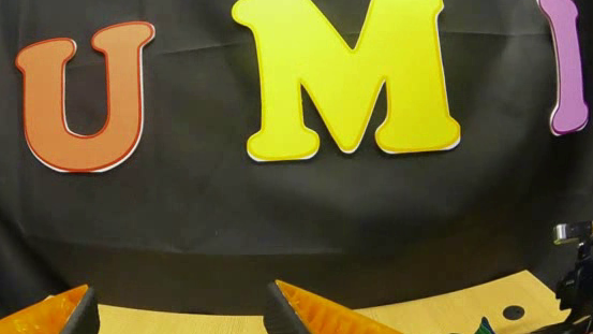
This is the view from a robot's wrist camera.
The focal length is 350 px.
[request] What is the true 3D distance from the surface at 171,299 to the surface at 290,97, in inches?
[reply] 17.3 inches
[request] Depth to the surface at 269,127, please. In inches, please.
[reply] 19.5 inches
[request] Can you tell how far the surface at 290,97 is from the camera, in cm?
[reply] 49.2 centimeters
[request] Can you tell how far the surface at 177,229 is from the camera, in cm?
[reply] 51.0 centimeters
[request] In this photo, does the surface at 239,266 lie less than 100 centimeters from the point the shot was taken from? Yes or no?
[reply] Yes
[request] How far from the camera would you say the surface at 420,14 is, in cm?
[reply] 47.9 centimeters
